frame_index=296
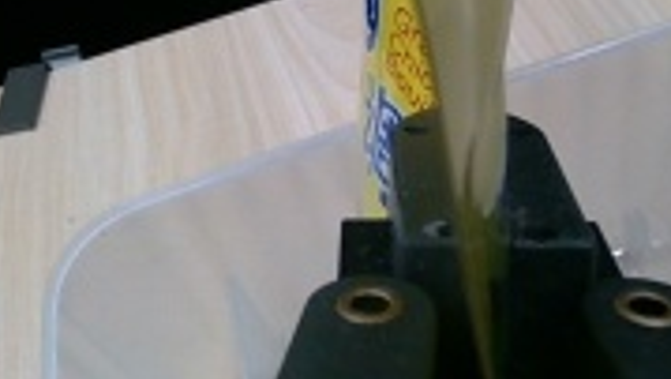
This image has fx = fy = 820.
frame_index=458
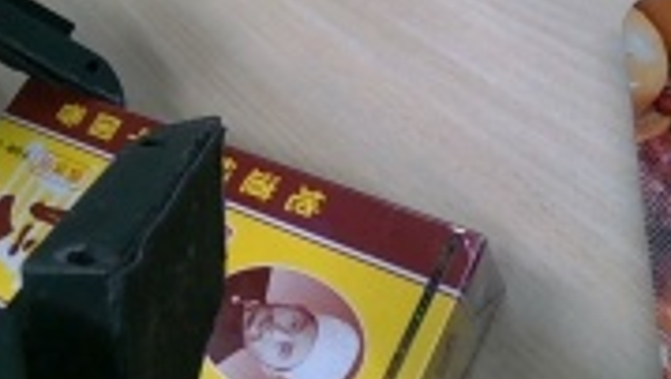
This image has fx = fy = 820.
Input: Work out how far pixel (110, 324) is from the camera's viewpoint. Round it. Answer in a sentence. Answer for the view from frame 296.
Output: The depth of pixel (110, 324) is 23cm.
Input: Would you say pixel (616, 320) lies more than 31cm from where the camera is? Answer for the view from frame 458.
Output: no
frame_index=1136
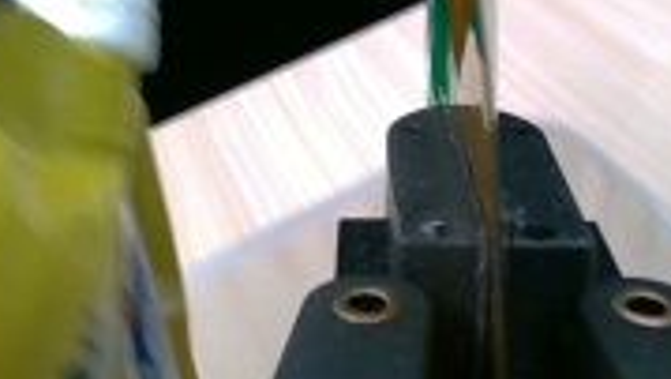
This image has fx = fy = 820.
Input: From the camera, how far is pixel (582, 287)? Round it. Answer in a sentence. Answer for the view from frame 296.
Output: From the look of it, pixel (582, 287) is 7cm from the camera.
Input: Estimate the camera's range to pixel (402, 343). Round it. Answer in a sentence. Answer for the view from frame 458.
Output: In camera coordinates, pixel (402, 343) has a depth of 14cm.
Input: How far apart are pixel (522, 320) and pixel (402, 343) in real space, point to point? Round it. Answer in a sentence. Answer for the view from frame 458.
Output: The vector from pixel (522, 320) to pixel (402, 343) has a length of 3cm.
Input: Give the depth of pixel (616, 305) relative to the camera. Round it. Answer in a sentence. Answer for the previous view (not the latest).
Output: The camera is separated from pixel (616, 305) by 15cm.
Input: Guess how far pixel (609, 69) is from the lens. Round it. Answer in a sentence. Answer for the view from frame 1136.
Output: From where the picture was taken, pixel (609, 69) is about 36cm away.
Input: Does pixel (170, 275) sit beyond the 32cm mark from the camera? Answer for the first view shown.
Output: no
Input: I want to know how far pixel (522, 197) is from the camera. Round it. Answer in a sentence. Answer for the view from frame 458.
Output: The camera is separated from pixel (522, 197) by 17cm.
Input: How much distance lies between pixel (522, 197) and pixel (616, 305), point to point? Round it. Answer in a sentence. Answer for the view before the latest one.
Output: The straight-line distance between pixel (522, 197) and pixel (616, 305) is 3cm.
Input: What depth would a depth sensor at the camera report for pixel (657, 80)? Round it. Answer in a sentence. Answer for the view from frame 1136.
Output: Looking through the camera, pixel (657, 80) is about 35cm away.
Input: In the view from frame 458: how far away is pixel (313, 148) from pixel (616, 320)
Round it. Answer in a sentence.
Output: Measured in 3D, the distance from pixel (616, 320) to pixel (313, 148) is 8cm.
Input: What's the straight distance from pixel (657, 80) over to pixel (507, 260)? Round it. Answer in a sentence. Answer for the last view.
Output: The distance from pixel (657, 80) to pixel (507, 260) is 31cm.
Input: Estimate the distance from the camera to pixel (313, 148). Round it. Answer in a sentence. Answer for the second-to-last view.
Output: The camera sees pixel (313, 148) at a depth of 19cm.
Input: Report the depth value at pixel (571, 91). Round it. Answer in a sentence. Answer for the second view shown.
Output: In camera coordinates, pixel (571, 91) has a depth of 18cm.
